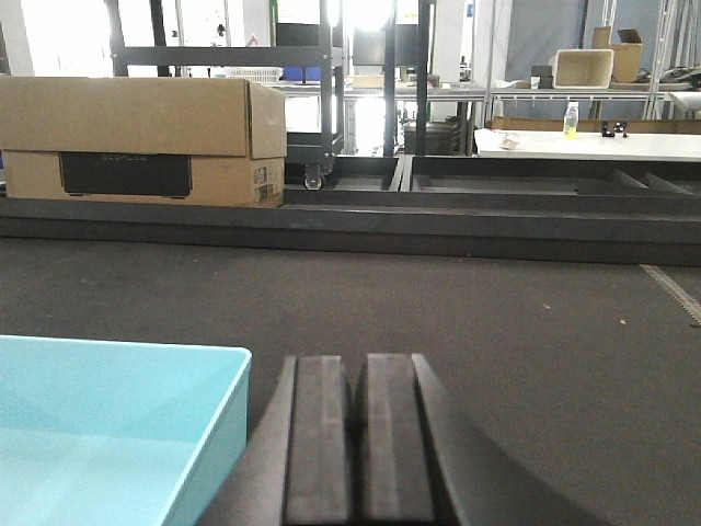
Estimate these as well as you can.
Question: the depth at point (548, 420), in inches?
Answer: The camera is 20.7in from point (548, 420).

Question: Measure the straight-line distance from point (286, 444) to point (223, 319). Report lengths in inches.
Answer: They're about 26.0in apart.

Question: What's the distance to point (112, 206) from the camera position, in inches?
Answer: The depth is 38.2in.

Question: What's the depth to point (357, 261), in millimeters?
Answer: Roughly 909mm from the viewpoint.

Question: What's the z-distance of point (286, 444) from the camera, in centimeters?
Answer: That's 8.5cm.

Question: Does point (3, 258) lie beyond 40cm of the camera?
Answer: yes

